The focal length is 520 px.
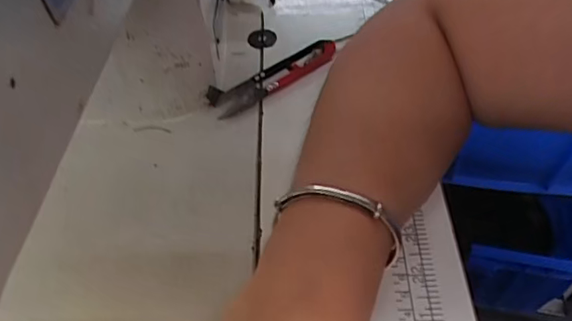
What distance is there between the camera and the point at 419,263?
0.285 metres

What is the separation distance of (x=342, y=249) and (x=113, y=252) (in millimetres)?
142

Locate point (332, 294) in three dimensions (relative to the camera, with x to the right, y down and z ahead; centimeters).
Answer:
(1.9, 5.4, 21.1)

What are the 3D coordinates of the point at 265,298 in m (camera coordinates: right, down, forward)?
(-0.009, 0.057, 0.216)

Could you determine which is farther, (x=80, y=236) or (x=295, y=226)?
(x=80, y=236)

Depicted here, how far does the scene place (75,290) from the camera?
10.89 inches

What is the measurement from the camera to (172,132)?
35.0 cm

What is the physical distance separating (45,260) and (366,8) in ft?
1.015

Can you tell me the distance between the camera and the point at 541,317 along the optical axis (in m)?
0.886

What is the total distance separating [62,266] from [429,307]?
0.199m

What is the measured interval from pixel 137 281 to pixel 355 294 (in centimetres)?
12.9

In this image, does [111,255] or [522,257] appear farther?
[522,257]

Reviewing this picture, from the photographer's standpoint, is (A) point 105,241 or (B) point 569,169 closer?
(A) point 105,241

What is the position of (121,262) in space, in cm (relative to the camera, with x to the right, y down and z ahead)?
(-9.1, 5.7, 29.0)

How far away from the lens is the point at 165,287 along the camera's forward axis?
0.281 m

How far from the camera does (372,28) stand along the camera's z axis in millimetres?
319

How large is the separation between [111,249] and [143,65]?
0.112 metres

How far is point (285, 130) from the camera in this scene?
0.357 meters

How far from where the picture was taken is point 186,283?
28.4cm

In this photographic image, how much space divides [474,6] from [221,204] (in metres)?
0.182

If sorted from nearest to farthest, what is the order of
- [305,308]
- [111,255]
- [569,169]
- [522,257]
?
[305,308]
[111,255]
[569,169]
[522,257]

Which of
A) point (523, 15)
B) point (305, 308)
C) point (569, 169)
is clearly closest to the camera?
point (305, 308)

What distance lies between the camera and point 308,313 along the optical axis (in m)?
0.205
